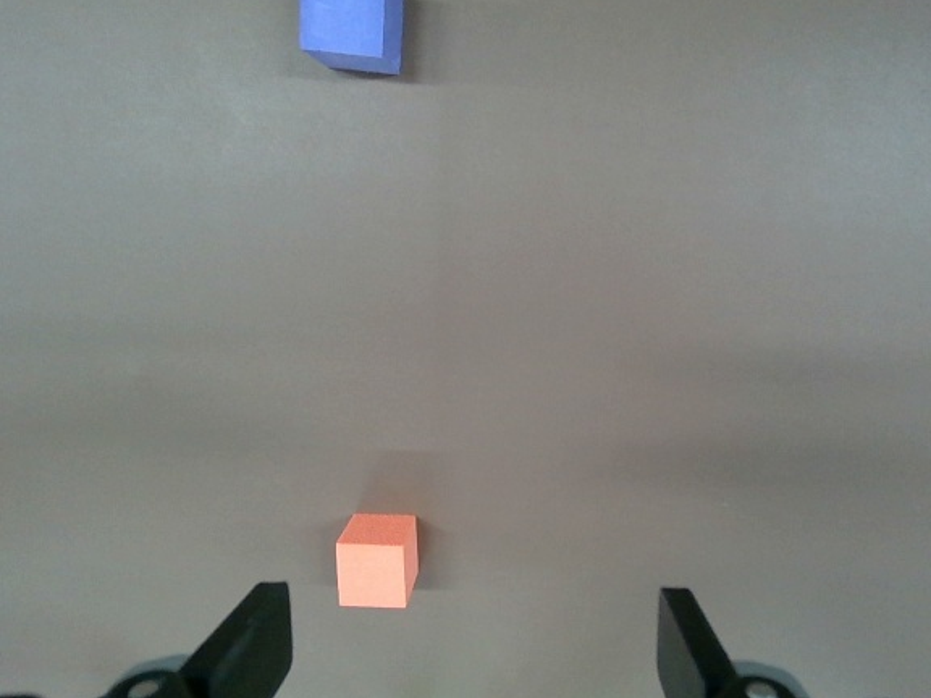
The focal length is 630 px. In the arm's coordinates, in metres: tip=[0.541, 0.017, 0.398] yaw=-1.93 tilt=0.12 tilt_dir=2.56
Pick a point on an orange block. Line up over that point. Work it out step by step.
Orange block: at (379, 563)
Where the gripper would land: (515, 333)
Error right in the image ≈ -0.124 m
Error up in the image ≈ -0.196 m
Image right, in the arm's axes = (cos(yaw), sin(yaw)) = (cos(-1.93), sin(-1.93)) = (-0.352, -0.936)
Image up, in the arm's axes = (-sin(yaw), cos(yaw)) = (0.936, -0.352)
Move = error right · image right + error up · image up = -0.124 · (-0.352, -0.936) + (-0.196) · (0.936, -0.352) = (-0.140, 0.185) m
New position = tip + move = (0.541, 0.017) + (-0.140, 0.185) = (0.401, 0.202) m
Length of the move = √((-0.140)² + 0.185²) = 0.232 m
Lined up before the move (within 0.02 m)? 0.232 ≥ 0.02, so no
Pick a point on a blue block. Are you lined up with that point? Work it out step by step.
Blue block: at (349, 20)
Where the gripper would land: (515, 333)
Error right in the image ≈ -0.112 m
Error up in the image ≈ 0.238 m
Image right, in the arm's axes = (cos(yaw), sin(yaw)) = (cos(-1.93), sin(-1.93)) = (-0.352, -0.936)
Image up, in the arm's axes = (-sin(yaw), cos(yaw)) = (0.936, -0.352)
Move = error right · image right + error up · image up = -0.112 · (-0.352, -0.936) + 0.238 · (0.936, -0.352) = (0.262, 0.021) m
New position = tip + move = (0.541, 0.017) + (0.262, 0.021) = (0.803, 0.038) m
Length of the move = √(0.262² + 0.021²) = 0.263 m
Lined up (within 0.02 m)? 0.263 ≥ 0.02, so no
